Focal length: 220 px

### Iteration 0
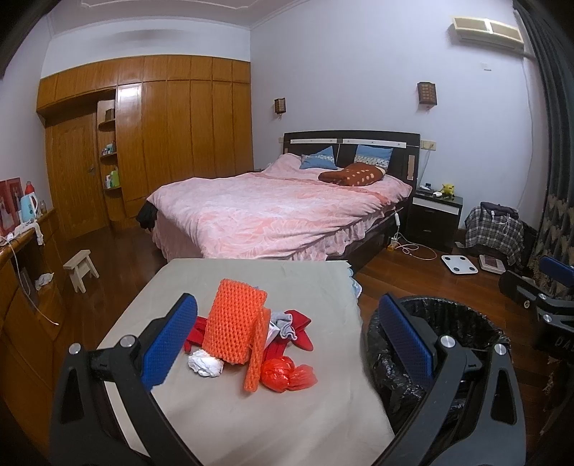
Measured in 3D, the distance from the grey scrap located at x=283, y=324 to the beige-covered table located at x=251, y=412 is 0.5 ft.

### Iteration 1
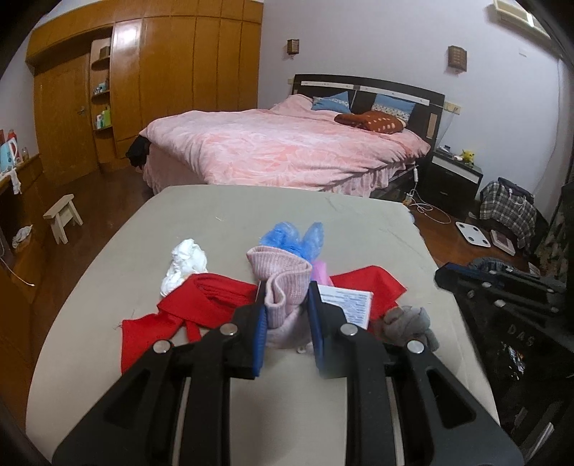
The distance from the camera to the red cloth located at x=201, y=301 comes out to 0.6 ft.

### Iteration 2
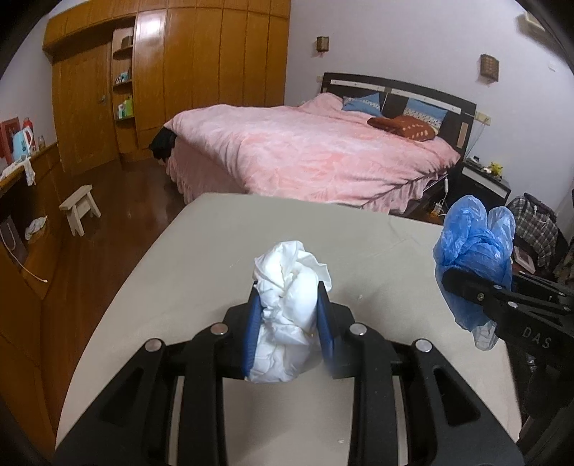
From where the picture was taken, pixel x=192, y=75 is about 6.8 ft away.
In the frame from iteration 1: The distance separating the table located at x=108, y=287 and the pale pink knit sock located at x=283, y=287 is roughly 0.9 ft.
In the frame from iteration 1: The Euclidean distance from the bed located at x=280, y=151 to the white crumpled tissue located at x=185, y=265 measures 1.9 ft.
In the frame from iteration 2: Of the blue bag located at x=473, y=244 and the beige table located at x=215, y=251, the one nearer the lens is the blue bag.
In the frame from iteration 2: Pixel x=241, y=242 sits 1.1 ft from the camera.
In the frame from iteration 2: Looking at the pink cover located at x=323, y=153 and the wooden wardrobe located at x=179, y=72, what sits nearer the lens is the pink cover.
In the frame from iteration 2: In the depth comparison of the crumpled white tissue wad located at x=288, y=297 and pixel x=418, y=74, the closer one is the crumpled white tissue wad located at x=288, y=297.
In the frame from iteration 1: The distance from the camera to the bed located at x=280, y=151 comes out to 2.3 ft.
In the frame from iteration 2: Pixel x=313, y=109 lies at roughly 6.7 ft from the camera.
